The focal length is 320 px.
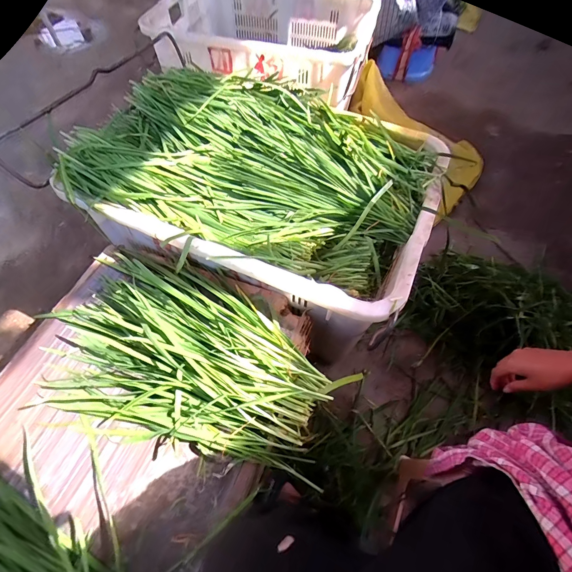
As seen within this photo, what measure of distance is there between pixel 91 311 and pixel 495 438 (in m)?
0.59

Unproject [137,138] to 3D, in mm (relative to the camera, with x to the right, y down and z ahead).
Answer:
(-290, -287, 633)

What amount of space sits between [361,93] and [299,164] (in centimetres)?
69.2

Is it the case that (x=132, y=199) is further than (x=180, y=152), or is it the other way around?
(x=180, y=152)

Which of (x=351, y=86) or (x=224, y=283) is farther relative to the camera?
(x=351, y=86)

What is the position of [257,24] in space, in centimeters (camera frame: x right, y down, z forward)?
(-10.6, -97.3, 120.8)

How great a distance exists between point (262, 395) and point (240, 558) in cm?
17.4

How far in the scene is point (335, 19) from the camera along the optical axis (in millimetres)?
1113

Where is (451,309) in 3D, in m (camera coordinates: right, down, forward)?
(0.407, 0.059, 0.797)

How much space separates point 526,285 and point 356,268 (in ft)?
1.74

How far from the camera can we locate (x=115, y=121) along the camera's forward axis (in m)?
0.64

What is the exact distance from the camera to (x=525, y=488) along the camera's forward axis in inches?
10.65

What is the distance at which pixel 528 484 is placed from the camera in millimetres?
270

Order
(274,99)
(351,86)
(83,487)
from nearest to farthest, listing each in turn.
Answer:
(83,487) → (274,99) → (351,86)

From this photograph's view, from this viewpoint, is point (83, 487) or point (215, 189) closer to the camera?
point (83, 487)

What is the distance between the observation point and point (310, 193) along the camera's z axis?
0.60m

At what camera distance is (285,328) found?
535 mm

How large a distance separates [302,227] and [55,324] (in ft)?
1.48

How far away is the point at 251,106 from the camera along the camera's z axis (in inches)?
27.65

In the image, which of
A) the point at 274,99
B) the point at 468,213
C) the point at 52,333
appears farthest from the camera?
the point at 468,213

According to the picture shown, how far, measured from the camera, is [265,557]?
0.29 m

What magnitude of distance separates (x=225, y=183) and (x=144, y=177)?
142 mm

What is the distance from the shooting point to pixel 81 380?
48.8 cm
